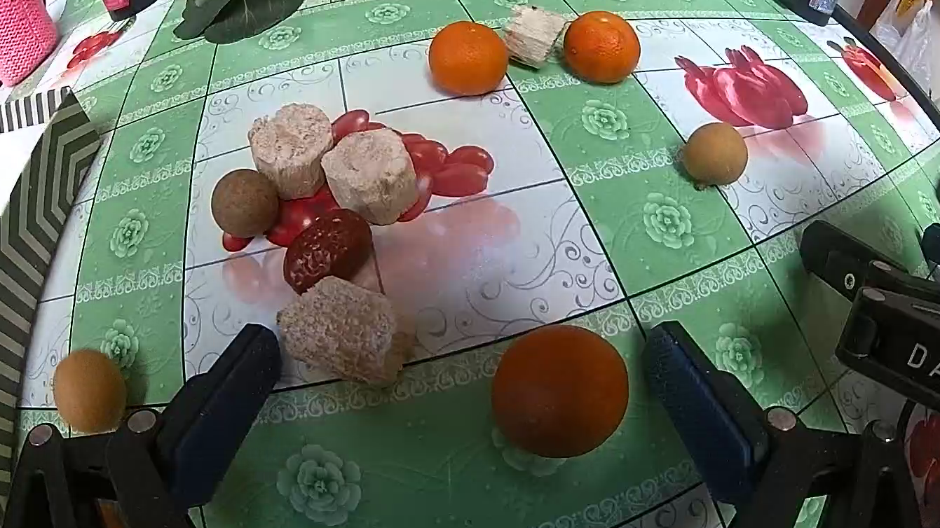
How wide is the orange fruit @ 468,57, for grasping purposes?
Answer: That'd be about 0.030 m.
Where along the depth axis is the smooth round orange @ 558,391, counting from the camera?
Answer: 0.082 m or so.
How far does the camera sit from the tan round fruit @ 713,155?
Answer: The camera is 0.132 m from the tan round fruit @ 713,155.
